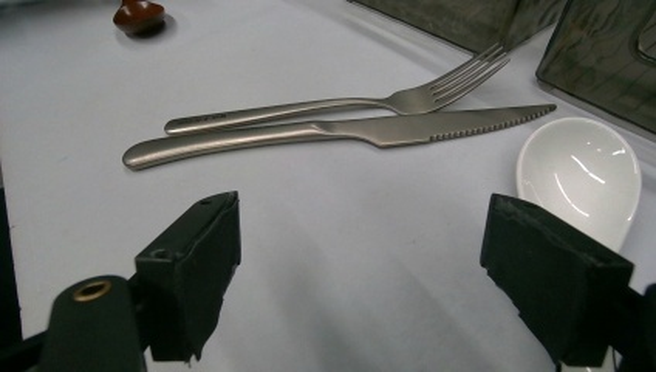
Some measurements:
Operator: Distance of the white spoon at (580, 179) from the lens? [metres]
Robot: 0.129 metres
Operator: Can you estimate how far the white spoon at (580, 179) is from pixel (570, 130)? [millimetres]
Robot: 22 millimetres
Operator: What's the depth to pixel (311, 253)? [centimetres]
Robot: 13.8 centimetres
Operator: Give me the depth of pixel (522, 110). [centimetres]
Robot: 17.3 centimetres
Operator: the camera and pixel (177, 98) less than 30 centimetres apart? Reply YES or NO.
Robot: YES
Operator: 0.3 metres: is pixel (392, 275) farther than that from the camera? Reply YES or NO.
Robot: NO
